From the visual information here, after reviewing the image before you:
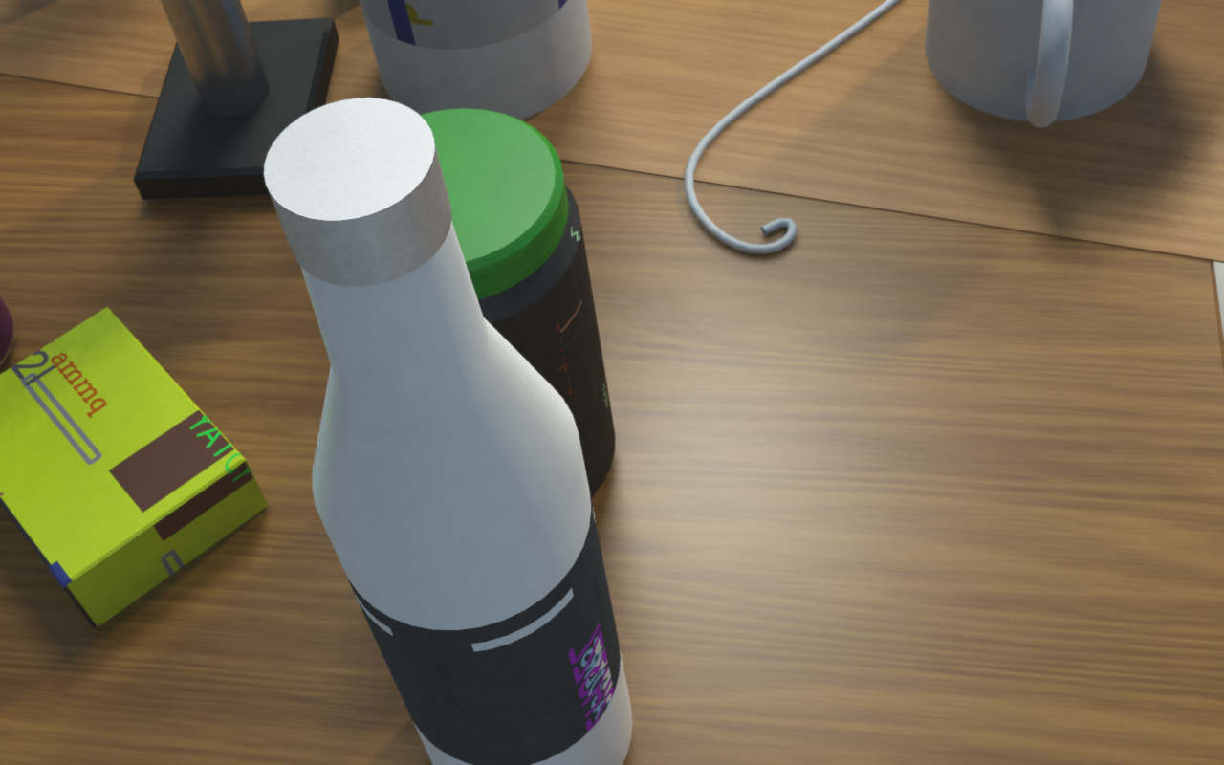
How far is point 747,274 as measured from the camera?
0.55 metres

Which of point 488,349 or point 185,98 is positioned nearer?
point 488,349

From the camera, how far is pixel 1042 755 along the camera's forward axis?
1.409 ft

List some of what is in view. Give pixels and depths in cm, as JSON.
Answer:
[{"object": "box", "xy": [114, 467], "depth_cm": 48.7}]

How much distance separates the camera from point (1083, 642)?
44.9 centimetres

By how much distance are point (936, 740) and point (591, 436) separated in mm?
134

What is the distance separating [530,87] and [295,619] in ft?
0.76

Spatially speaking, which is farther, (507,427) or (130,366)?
(130,366)

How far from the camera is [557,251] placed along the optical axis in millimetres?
411

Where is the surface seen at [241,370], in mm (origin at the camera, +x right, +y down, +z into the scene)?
(-131, -4, 542)

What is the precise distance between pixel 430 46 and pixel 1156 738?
347 millimetres

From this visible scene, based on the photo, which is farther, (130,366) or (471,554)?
(130,366)

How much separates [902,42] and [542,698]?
1.133 feet

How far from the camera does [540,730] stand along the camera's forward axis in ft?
1.27

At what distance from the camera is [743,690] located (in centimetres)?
45.0

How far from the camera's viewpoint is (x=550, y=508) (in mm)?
327

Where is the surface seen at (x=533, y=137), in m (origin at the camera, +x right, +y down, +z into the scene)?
(-0.021, -0.066, 0.415)

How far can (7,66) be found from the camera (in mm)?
657
